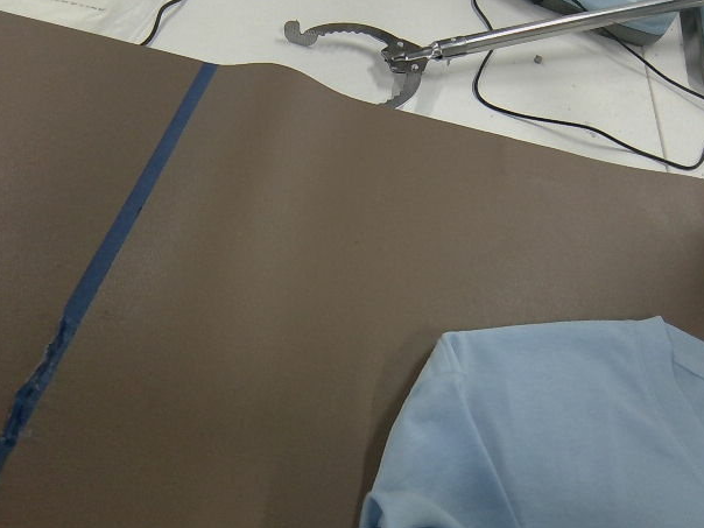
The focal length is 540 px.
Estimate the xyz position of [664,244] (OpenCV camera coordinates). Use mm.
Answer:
(192, -12, 333)

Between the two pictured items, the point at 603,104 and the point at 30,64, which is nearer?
the point at 30,64

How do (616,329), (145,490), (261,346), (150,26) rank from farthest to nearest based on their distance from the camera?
(150,26) → (616,329) → (261,346) → (145,490)

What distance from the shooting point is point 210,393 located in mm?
239

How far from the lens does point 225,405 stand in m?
0.237

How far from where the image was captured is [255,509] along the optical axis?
0.216 m

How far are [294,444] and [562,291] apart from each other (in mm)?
169

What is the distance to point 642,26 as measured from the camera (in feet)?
2.074

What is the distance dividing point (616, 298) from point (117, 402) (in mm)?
262

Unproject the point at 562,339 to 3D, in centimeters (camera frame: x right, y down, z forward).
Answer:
(10.9, 3.9, 28.2)

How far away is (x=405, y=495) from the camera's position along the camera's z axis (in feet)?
0.722

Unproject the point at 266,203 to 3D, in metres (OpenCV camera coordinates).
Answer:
(-0.048, -0.034, 0.303)

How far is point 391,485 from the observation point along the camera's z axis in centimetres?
22.7

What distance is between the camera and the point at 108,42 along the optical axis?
14.11 inches

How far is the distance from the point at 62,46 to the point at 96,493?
284mm

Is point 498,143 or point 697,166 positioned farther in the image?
point 697,166

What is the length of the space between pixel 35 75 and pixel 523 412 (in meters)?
0.341

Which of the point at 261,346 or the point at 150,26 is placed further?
the point at 150,26

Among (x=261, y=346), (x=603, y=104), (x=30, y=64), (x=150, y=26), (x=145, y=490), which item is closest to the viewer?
(x=145, y=490)

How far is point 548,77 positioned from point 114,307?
515 mm

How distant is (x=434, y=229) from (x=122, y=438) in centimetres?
19.2

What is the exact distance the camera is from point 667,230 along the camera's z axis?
340mm

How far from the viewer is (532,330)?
0.928 ft
